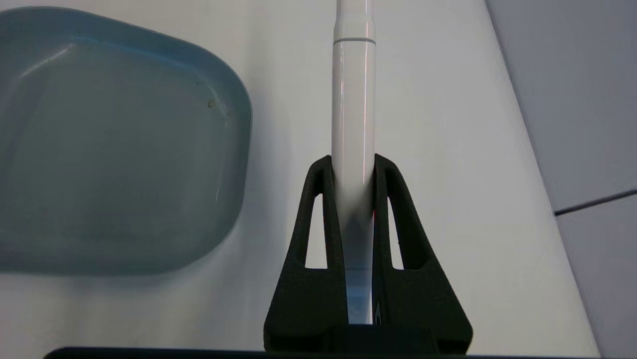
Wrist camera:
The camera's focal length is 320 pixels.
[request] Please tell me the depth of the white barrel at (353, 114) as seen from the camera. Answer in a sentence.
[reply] It's about 4.7 inches away.
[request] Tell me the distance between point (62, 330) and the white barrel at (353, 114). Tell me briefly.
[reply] Roughly 5.3 inches in a straight line.
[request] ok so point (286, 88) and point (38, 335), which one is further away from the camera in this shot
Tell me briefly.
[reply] point (286, 88)
